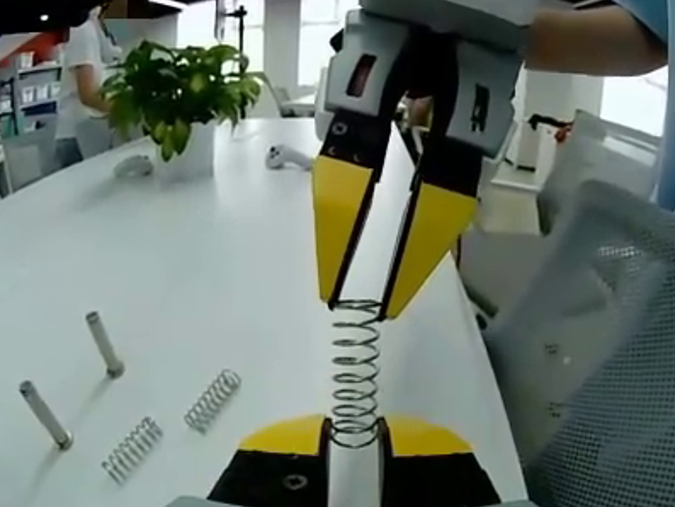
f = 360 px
Prompt: Could you estimate how far the spot at column 504, row 136 is from the camera? Tell me briefly.
Response: 12.3 centimetres.

Prompt: What's the camera's distance to the spot at column 243, row 312? Tell me briefly.
Response: About 32.8 centimetres.

Prompt: How much farther from the camera is the spot at column 131, row 274 than the spot at column 459, row 412? Tell me briefly.
Response: Estimated 16.0 centimetres.

Prompt: Quick one: depth of the spot at column 90, row 240? Tell me briefly.
Response: About 46.9 centimetres from the camera.

Prompt: How far is the spot at column 90, row 240 from the spot at column 255, row 422? Tell me briefly.
Response: ~43.8 centimetres

Prompt: Can you tell how far the spot at column 555, row 235 is from the camera? Tell me briefly.
Response: 25.5 centimetres from the camera.

Prompt: Can you tell how far the spot at column 255, row 422 is from the camera? Answer in a sentence.
Response: It's 21.7 centimetres away.

